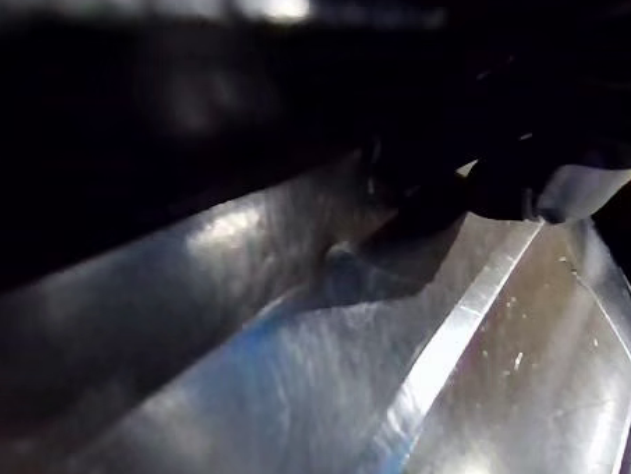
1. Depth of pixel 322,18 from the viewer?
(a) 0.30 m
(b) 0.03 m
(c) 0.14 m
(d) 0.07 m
(d)
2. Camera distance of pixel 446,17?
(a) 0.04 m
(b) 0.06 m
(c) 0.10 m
(b)
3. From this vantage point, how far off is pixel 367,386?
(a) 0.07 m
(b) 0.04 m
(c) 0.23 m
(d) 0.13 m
(a)
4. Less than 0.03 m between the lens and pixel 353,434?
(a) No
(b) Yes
(a)
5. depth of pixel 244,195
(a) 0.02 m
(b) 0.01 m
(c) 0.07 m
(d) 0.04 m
(c)
